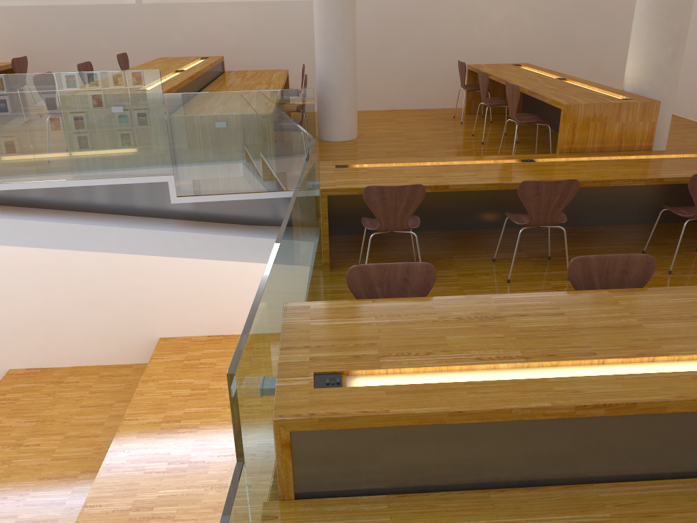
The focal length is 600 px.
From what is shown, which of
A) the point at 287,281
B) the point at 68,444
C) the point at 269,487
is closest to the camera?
the point at 269,487

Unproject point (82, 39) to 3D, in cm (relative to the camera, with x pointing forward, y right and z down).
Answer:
(763, -337, -280)

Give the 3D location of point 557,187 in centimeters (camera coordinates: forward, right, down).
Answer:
(376, 130, -46)

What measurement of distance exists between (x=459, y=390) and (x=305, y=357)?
54 cm

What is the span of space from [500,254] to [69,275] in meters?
6.85

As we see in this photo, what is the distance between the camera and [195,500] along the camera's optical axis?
6.29 m

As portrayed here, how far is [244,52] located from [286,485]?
691 centimetres

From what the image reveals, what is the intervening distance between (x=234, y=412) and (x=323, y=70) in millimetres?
4963

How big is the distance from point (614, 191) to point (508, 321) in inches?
122

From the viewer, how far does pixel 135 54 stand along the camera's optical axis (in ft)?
25.4

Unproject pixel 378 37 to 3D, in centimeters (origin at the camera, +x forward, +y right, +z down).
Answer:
(781, 38, -289)

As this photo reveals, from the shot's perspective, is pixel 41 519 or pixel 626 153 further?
pixel 41 519

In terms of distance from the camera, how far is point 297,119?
4540 millimetres

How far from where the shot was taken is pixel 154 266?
350 inches

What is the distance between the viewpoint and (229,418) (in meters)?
7.52

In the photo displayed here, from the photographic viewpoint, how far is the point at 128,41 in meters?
7.67

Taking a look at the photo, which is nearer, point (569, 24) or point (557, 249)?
point (557, 249)

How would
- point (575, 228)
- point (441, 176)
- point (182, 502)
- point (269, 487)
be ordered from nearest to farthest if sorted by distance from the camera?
point (269, 487), point (441, 176), point (575, 228), point (182, 502)

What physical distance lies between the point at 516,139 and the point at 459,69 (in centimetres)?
149

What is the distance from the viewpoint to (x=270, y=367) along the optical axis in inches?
92.5

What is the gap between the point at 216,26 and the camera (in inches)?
301

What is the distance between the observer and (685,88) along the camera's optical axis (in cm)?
725
